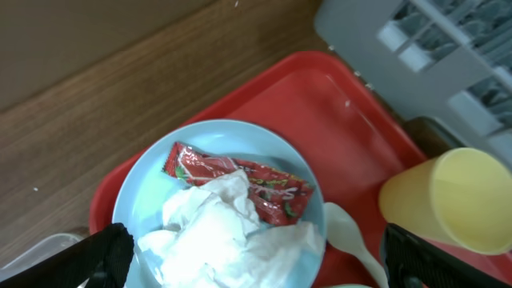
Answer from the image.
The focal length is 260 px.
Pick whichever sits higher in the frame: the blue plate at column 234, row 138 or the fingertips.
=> the blue plate at column 234, row 138
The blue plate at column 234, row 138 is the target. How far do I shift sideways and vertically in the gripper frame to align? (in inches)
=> 0.9 left, then 1.5 down
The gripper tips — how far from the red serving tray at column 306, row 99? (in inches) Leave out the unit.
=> 8.7
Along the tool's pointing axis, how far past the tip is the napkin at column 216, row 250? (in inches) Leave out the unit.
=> 3.2
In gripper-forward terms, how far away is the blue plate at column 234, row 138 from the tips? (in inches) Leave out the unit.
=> 6.7
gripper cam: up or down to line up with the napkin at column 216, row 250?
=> down
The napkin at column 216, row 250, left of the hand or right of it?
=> left
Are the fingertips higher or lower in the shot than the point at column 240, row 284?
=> higher
